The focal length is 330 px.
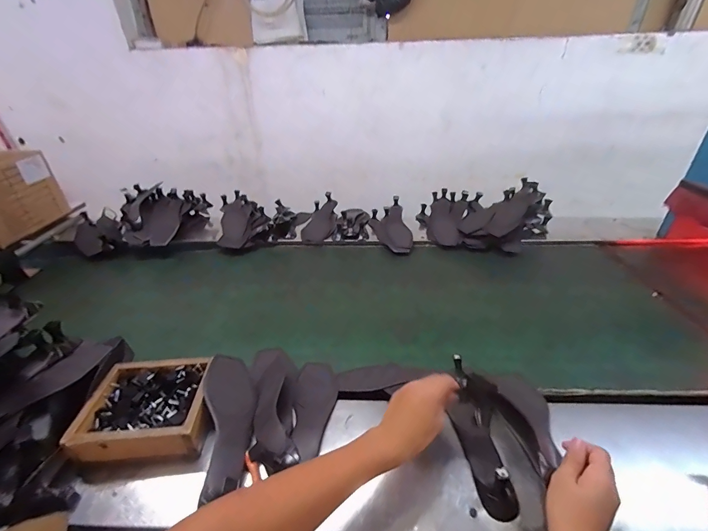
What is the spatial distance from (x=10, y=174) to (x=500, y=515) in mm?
1521

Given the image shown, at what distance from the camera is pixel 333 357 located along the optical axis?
0.70m

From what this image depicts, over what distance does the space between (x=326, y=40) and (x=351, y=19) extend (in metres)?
0.15

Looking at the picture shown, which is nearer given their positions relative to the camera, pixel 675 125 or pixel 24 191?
pixel 24 191

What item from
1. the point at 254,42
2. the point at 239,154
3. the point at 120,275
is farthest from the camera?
the point at 239,154

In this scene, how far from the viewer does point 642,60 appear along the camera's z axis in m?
1.55

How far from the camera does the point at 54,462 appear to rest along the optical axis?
479 mm

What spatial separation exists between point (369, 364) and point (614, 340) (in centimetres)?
51.4

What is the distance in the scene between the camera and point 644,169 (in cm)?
179.8

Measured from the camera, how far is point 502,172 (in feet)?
6.01

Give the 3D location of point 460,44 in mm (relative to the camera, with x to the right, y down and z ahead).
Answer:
(509, -1054, 1594)

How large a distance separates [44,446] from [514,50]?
2.06 meters

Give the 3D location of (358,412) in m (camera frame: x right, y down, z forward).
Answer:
(0.008, 0.249, 0.570)

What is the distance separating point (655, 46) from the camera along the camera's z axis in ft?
5.01

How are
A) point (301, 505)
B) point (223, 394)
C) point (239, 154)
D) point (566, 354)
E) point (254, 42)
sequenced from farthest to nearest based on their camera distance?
point (239, 154) > point (254, 42) > point (566, 354) > point (223, 394) > point (301, 505)

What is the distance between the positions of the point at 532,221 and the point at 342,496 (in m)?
0.96

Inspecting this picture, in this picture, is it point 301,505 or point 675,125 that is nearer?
point 301,505

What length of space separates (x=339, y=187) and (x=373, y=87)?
54.7cm

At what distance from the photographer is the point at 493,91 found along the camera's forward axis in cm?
168.7

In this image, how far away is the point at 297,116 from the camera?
69.30 inches

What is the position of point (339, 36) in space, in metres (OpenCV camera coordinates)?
(-0.075, -1.134, 1.651)

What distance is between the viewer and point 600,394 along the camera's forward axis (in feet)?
2.00

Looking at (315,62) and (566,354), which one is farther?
(315,62)
